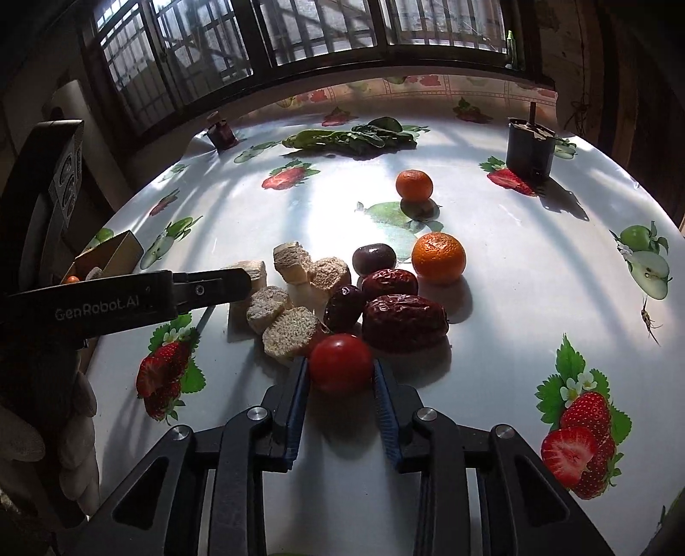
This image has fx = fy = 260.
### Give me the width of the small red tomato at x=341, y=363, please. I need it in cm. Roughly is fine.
Just about 3cm.

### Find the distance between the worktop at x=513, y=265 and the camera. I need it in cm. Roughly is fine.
About 15cm.

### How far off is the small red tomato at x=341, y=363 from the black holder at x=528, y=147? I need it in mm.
~276mm

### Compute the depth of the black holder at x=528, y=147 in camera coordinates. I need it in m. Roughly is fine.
0.18m.

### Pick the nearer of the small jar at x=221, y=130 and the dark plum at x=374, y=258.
It's the dark plum.

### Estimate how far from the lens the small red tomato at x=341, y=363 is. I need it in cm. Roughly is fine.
The small red tomato at x=341, y=363 sits about 10cm away.

